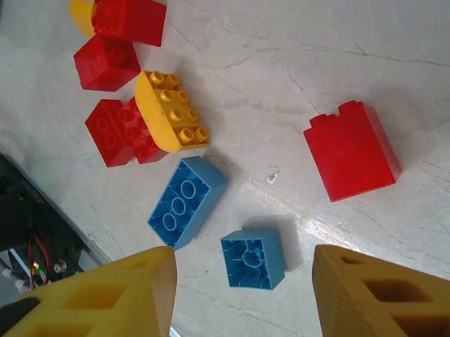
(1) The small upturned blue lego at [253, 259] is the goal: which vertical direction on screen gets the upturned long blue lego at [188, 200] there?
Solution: Down.
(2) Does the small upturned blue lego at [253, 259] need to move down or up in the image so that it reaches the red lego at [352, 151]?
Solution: Up.
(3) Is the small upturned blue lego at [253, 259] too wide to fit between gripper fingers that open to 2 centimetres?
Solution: Yes.
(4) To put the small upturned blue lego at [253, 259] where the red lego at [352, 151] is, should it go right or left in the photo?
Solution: Right.
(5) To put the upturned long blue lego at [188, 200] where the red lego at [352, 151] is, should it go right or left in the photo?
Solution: Right.
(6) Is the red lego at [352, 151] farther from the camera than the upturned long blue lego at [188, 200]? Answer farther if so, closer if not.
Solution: Closer.
